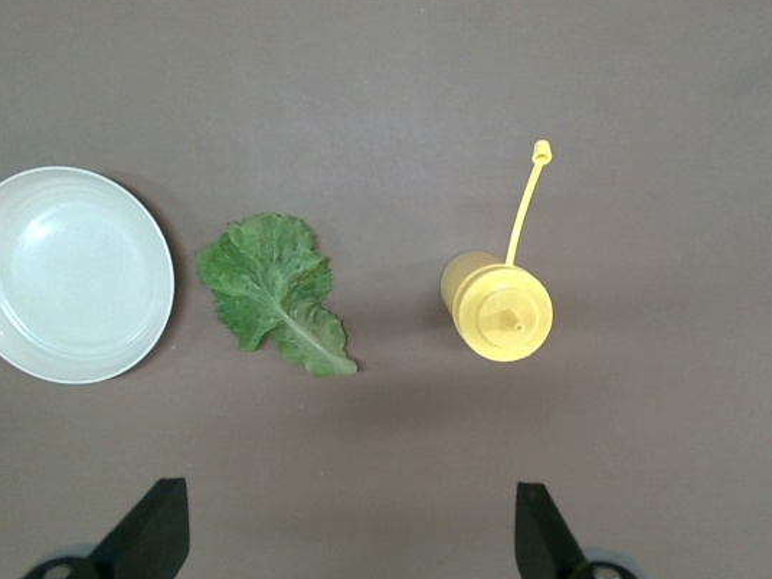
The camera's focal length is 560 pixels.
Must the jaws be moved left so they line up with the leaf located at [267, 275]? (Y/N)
Y

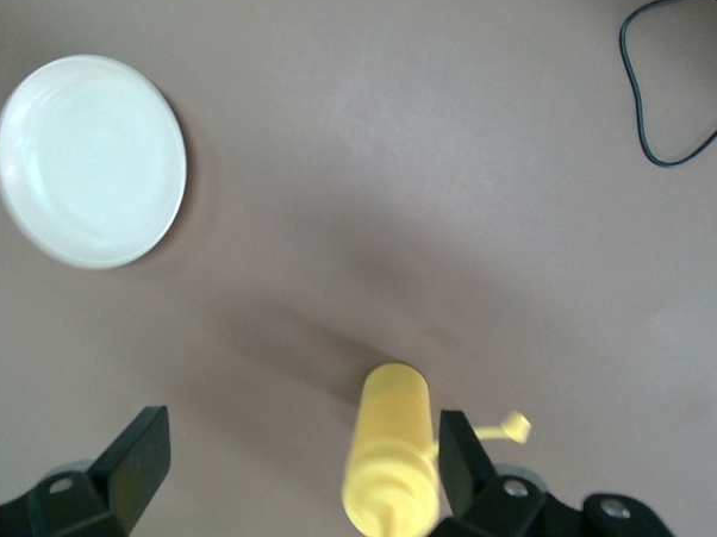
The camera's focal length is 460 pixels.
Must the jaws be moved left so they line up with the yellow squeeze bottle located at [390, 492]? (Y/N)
N

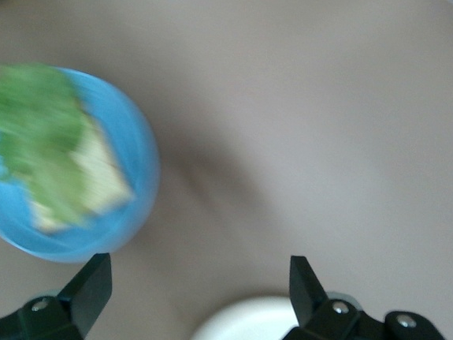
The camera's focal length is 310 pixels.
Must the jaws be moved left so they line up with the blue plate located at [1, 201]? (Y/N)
Y

